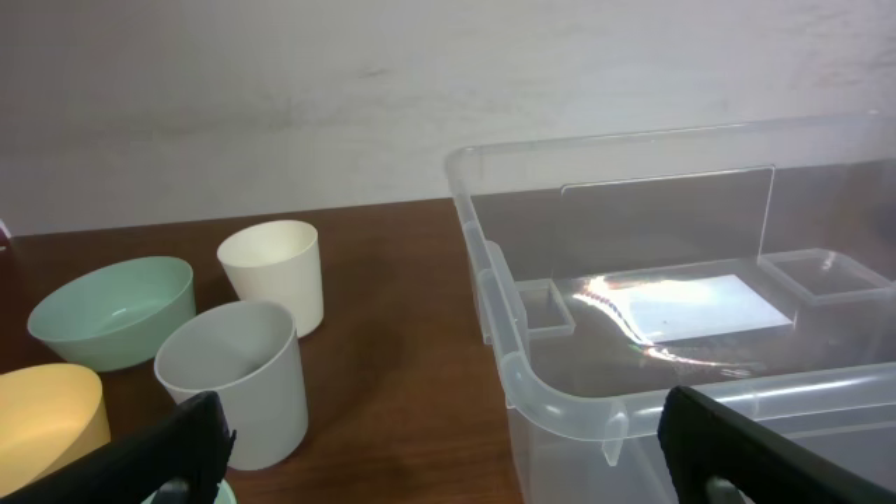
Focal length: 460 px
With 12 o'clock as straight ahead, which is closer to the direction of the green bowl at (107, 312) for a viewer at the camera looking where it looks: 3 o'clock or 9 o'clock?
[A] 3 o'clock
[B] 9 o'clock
[B]
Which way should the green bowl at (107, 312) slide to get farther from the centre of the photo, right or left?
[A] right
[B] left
[B]
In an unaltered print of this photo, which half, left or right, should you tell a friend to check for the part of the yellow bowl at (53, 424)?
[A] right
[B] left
[B]
